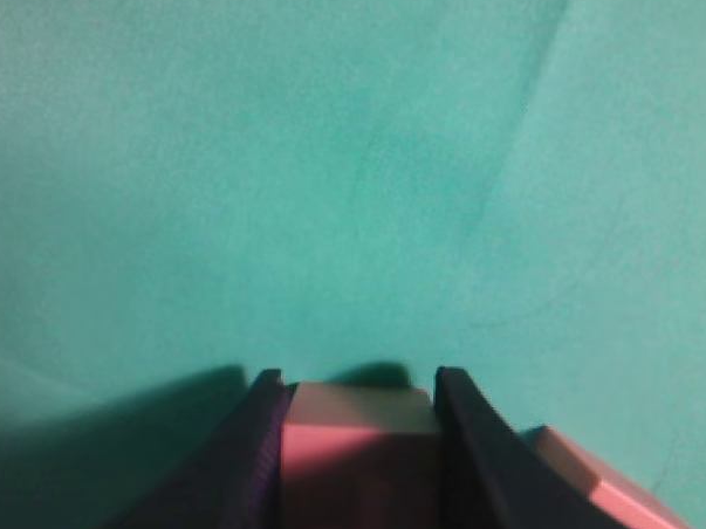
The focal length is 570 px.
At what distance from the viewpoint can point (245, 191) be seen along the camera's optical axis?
0.134m

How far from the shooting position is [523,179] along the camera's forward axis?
0.442 ft

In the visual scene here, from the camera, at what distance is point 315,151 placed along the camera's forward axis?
0.439 ft

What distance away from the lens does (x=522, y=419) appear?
13.6cm

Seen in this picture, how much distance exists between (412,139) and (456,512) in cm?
8.1

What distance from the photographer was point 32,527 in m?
0.137

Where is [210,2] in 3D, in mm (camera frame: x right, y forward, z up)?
(-33, 133, 61)

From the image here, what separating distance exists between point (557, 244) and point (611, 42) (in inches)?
1.92

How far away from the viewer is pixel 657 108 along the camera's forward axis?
0.438 feet

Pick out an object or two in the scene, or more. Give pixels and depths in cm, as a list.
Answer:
- held cube (358, 452): 10.0 cm

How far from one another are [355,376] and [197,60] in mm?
82

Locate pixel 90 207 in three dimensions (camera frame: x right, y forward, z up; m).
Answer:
(-0.061, 0.134, 0.013)

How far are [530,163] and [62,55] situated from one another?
112 mm

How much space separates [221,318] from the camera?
13.5 centimetres

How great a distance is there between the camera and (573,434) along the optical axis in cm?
13.7
